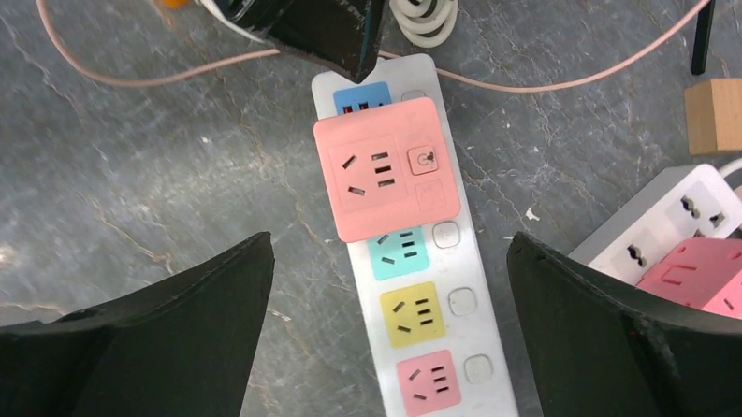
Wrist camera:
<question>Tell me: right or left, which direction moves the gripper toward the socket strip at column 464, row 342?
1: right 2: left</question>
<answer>1</answer>
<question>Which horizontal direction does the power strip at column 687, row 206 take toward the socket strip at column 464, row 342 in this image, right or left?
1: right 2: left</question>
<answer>2</answer>
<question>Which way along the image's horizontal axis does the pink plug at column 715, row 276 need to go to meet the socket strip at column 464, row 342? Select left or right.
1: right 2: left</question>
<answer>2</answer>
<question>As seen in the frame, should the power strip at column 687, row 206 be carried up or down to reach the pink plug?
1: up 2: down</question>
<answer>2</answer>
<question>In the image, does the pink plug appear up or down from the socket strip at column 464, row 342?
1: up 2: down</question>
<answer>1</answer>
